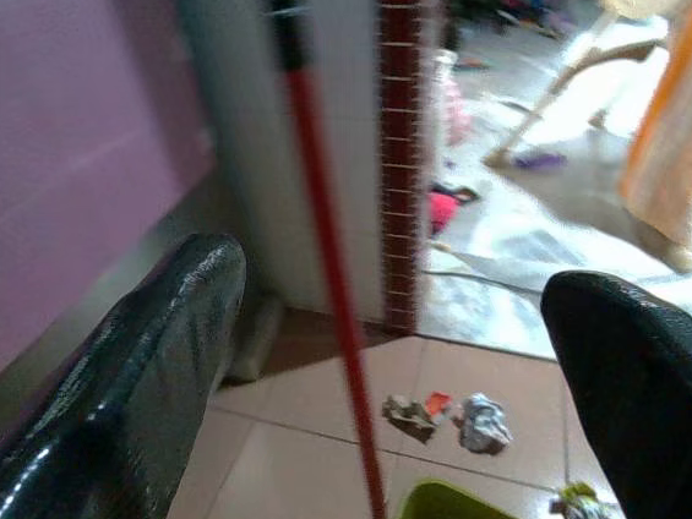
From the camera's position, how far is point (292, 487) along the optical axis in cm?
89.4

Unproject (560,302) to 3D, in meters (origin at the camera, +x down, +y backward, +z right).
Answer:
(0.009, -0.097, 0.042)

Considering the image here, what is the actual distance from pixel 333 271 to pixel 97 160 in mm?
383

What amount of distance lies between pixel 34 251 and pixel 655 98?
131.0 cm

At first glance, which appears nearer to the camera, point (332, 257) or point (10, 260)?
point (332, 257)

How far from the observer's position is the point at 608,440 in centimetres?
8.0

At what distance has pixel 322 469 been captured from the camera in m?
0.914

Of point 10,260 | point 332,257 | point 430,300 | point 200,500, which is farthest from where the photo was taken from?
point 430,300

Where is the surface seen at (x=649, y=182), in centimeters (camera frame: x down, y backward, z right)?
(-19.4, -123.7, 77.1)

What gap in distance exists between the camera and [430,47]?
0.819 m

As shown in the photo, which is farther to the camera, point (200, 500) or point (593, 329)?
point (200, 500)

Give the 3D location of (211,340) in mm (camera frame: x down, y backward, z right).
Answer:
(14, -85, -23)

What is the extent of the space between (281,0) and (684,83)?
1193 mm

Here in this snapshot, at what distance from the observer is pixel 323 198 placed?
0.359 meters

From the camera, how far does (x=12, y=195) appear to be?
0.510 meters

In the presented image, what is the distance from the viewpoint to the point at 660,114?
1172mm

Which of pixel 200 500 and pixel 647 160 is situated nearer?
pixel 200 500

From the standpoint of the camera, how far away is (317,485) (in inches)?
35.20

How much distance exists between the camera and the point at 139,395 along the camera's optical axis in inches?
2.43

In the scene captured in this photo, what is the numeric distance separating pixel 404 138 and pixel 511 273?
1.886 ft

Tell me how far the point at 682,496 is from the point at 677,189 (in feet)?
4.522

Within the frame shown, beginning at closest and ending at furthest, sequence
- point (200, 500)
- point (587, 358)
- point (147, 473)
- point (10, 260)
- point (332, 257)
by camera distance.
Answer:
point (147, 473) < point (587, 358) < point (332, 257) < point (10, 260) < point (200, 500)

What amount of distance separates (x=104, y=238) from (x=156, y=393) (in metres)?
0.635
